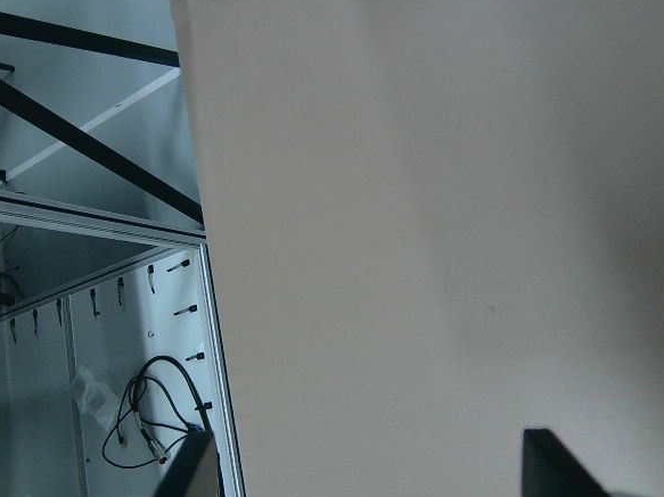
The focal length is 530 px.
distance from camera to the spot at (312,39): 0.50 metres
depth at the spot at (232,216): 0.53 metres
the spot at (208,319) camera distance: 1.37 metres
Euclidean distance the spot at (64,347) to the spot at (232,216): 1.36 metres
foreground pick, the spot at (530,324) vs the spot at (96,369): the spot at (530,324)
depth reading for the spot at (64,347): 1.62 metres
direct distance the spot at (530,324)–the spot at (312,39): 0.32 metres
